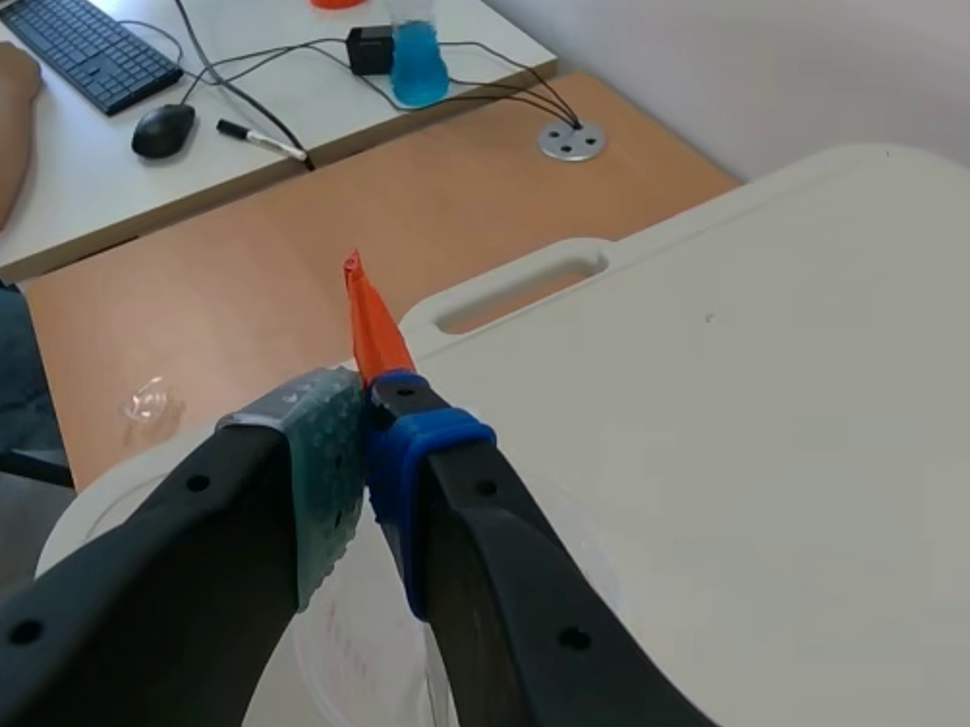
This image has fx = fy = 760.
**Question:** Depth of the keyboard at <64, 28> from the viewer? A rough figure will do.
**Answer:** 109 centimetres

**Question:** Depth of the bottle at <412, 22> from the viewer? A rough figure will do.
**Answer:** 86 centimetres

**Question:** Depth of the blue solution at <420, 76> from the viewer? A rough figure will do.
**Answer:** 89 centimetres

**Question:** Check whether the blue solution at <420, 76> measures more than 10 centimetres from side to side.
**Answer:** no

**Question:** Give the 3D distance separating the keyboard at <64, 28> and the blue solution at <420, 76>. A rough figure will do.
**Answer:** 58 centimetres

